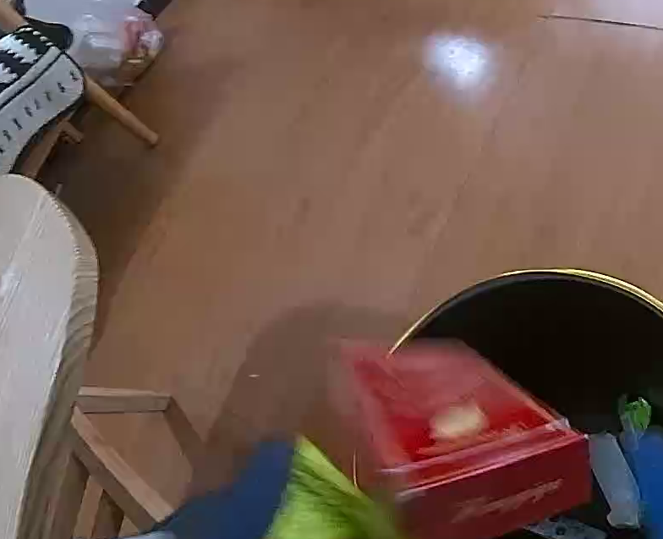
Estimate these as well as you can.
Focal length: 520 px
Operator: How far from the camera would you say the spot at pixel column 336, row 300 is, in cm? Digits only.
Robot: 73.5
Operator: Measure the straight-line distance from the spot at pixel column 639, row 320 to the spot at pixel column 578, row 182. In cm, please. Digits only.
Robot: 36.8
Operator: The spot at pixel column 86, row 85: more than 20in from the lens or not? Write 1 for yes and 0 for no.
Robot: 1
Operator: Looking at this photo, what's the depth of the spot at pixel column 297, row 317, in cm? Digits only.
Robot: 76.1
